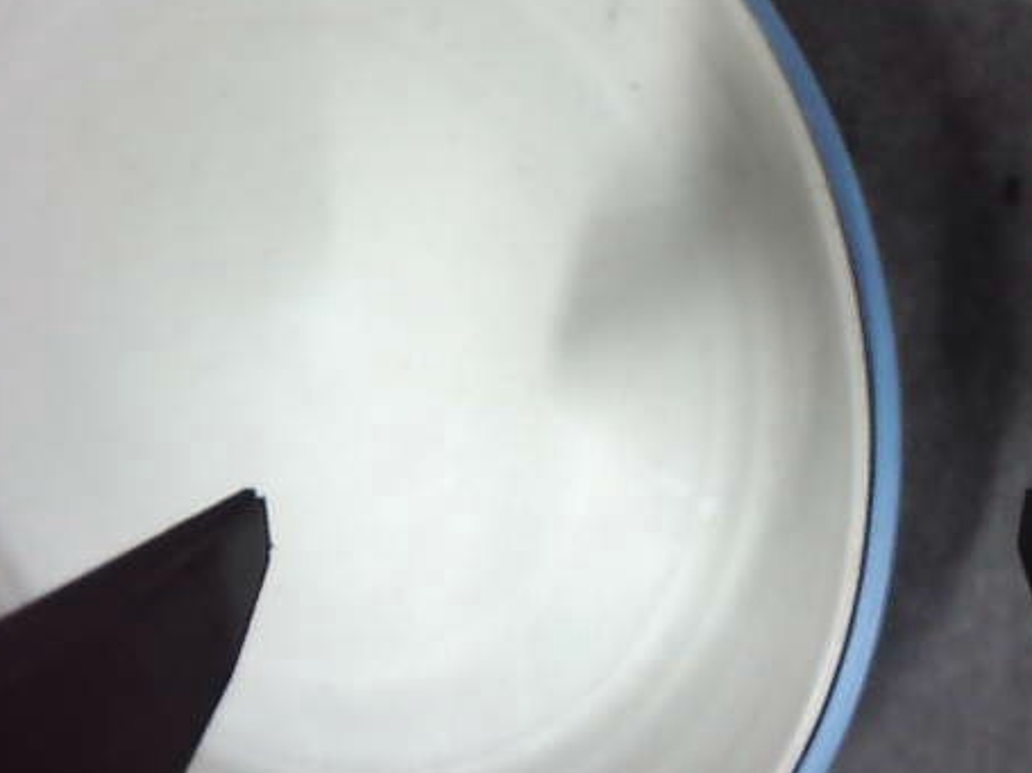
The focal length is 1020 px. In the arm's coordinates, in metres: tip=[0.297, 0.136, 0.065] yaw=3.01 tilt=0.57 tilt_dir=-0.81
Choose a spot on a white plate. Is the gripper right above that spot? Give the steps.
White plate: at (366, 177)
Where the gripper would land: (740, 473)
Gap right in the picture ≈ -0.067 m
Gap up in the picture ≈ 0.045 m
Picture right, in the arm's axes = (cos(yaw), sin(yaw)) = (cos(3.01), sin(3.01)) = (-0.991, 0.131)
Picture up, in the arm's axes = (-sin(yaw), cos(yaw)) = (-0.131, -0.991)
Move = gap right × picture right + gap up × picture up = -0.067 × (-0.991, 0.131) + 0.045 × (-0.131, -0.991) = (0.061, -0.053) m
Goal = tip + move = (0.297, 0.136) + (0.061, -0.053) = (0.358, 0.083) m
Distance to move = √(0.061² + (-0.053)²) = 0.081 m
Lined up (within 0.02 m)? 0.081 ≥ 0.02, so no
